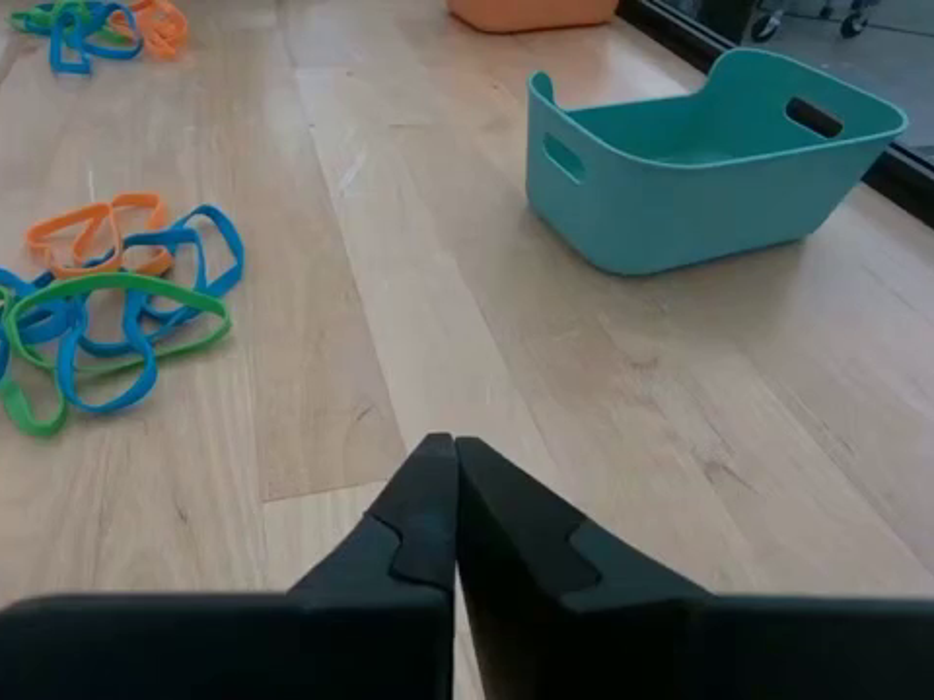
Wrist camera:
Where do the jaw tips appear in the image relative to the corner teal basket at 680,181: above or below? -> below
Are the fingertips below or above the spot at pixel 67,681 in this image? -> above
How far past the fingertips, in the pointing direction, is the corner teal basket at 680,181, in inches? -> 5.7 in
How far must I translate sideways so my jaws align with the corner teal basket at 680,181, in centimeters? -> right 9.4 cm
